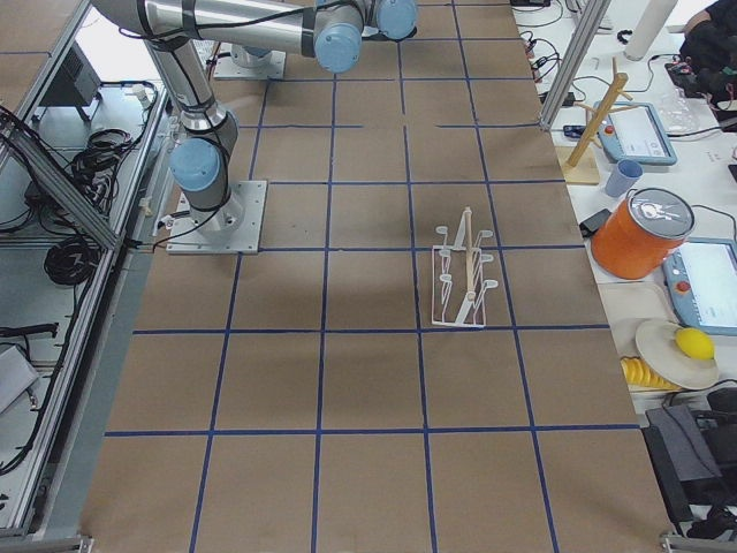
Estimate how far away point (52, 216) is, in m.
2.02
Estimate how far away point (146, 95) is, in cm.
245.2
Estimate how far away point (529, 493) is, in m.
0.88
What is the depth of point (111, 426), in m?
0.95
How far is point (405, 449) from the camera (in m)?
0.93
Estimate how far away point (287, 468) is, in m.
0.91
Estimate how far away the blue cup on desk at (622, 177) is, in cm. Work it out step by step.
Endpoints: (608, 193), (636, 161)
Real size ~ 12.5 cm
Apparent size = sqrt((636 - 608)**2 + (193 - 161)**2) = 43 px
Focal length ~ 420 px
Distance from the camera = focal length * real size / apparent size = 420 * 12.5 / 43 = 122.1 cm
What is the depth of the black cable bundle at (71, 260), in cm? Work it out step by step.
Endpoints: (60, 282), (82, 238)
Real size ~ 21.8 cm
Apparent size = sqrt((82 - 60)**2 + (282 - 238)**2) = 49 px
Distance from the camera = focal length * real size / apparent size = 420 * 21.8 / 49 = 186.9 cm
